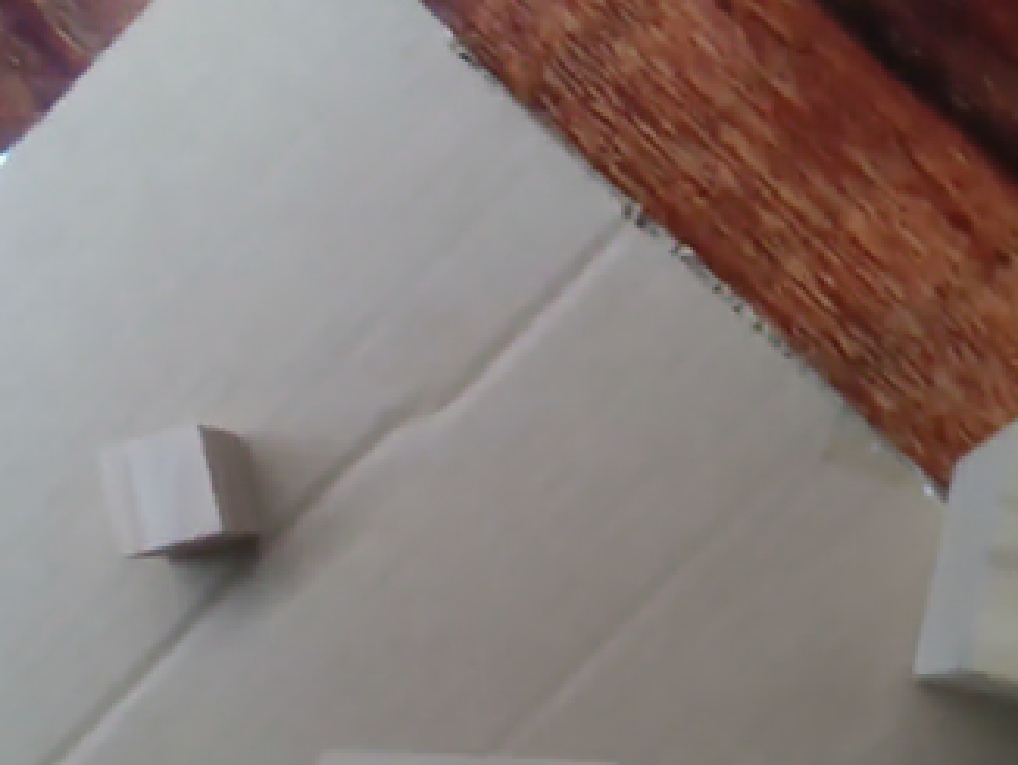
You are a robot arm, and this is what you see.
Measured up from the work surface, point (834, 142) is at 0.00 meters.
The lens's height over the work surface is 0.39 meters.
